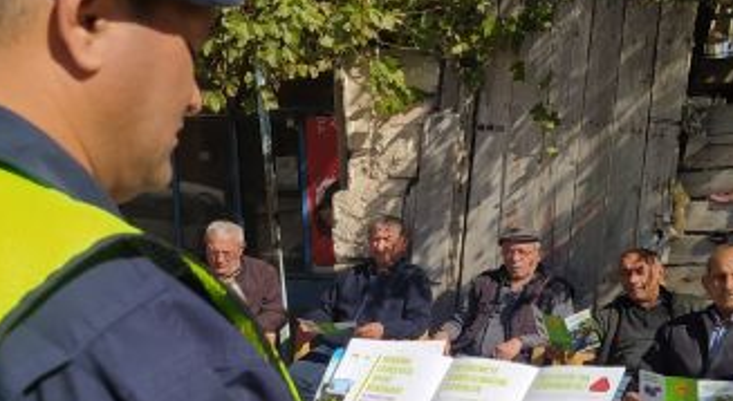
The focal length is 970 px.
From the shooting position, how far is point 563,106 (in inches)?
208

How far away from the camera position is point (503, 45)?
540cm

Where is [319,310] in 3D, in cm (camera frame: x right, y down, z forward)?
(-28, 64, 565)

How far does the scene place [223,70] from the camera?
17.9 ft

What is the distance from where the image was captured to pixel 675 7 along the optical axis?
5.03 metres

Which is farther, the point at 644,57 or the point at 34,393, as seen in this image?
the point at 644,57

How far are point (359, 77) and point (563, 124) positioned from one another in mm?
1177

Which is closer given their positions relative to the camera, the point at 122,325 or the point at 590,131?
the point at 122,325

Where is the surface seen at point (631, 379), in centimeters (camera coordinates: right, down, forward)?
(114, 77, 421)

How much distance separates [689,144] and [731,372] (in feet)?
5.41

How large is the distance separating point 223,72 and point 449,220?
153 centimetres

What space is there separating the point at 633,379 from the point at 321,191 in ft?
14.9

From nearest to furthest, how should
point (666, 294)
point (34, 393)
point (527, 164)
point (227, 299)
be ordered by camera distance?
1. point (34, 393)
2. point (227, 299)
3. point (666, 294)
4. point (527, 164)

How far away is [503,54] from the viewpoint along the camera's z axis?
5.41 m

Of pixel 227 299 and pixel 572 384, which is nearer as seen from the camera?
pixel 227 299

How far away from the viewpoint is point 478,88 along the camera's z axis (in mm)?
5464

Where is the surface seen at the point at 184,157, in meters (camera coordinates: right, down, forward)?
(-1.73, -0.40, 9.22)

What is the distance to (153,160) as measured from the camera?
33.3 inches

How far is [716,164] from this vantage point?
500 cm

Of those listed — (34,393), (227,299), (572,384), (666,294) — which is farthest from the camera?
(666,294)

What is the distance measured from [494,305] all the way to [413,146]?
1085mm

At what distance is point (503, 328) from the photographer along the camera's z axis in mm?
4987

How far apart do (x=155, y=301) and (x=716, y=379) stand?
3467mm
